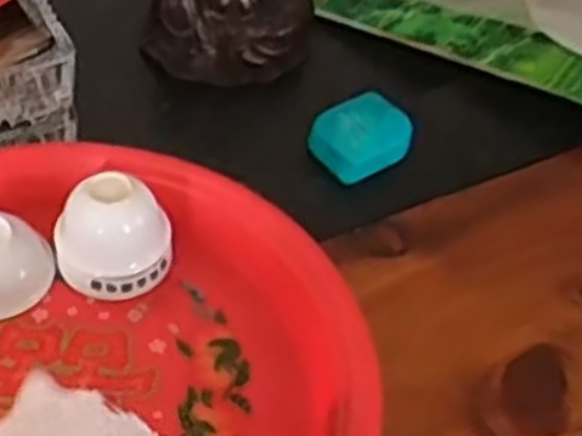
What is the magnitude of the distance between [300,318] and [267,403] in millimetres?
39

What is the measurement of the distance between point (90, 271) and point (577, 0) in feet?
1.04

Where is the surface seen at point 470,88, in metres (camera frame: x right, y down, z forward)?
(0.090, -0.068, 0.547)

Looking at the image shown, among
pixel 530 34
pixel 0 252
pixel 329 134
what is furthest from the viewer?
pixel 530 34

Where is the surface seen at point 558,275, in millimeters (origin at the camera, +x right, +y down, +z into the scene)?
(117, 28, 472)

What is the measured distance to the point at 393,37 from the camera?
57.6 centimetres

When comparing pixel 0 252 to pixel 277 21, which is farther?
pixel 277 21

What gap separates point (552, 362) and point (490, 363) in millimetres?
24

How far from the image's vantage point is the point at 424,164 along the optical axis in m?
0.53

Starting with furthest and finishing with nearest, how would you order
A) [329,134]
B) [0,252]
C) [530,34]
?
[530,34], [329,134], [0,252]

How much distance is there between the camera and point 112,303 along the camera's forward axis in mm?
423

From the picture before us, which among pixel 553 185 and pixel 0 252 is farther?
pixel 553 185

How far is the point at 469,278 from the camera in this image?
1.535 ft

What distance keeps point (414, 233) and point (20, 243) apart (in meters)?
0.19

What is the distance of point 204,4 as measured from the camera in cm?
53.7

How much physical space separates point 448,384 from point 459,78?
0.20 meters

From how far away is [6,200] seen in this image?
44.2 centimetres

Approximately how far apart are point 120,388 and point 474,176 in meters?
0.23

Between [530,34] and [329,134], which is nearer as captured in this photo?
[329,134]

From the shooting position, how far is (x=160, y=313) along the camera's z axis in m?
0.42

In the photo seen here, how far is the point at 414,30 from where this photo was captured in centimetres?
58.1

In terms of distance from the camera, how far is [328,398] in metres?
0.38

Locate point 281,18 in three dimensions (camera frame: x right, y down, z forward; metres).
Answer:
(-0.009, -0.110, 0.546)
